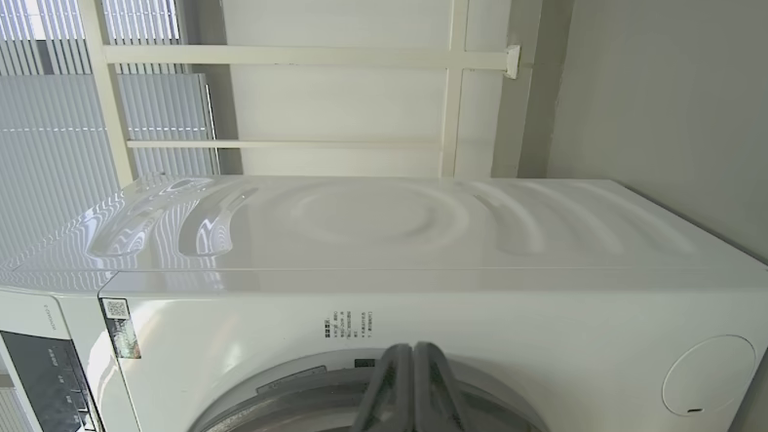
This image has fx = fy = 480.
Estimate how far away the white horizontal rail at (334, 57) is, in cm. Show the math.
True span ≈ 77.5 cm
Edges: (102, 52), (510, 61)
Span in pixels = √((510 - 102)² + (61 - 52)²) = 408 px
Distance = focal length × true span / span in pixels = 480 × 77.5 / 408 = 91.2 cm
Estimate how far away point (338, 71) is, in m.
0.994
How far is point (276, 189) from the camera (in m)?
0.618
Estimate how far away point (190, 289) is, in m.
0.413
